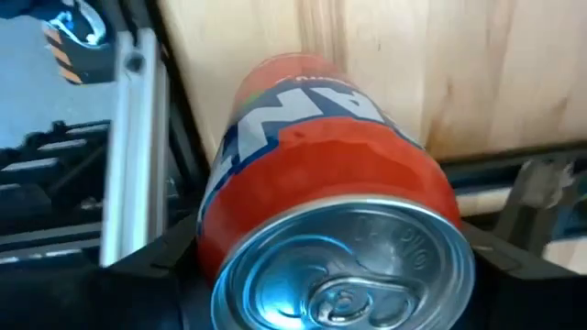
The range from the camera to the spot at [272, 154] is 6.3 cm.
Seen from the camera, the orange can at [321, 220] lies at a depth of 5.7 cm.
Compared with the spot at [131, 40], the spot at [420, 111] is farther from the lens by 2.6 cm.
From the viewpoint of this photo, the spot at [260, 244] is 5.8 cm away.
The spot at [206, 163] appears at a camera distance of 20.5 cm.
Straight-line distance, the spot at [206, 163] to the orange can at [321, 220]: 16.2 cm.
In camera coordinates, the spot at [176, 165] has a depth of 19.4 cm.
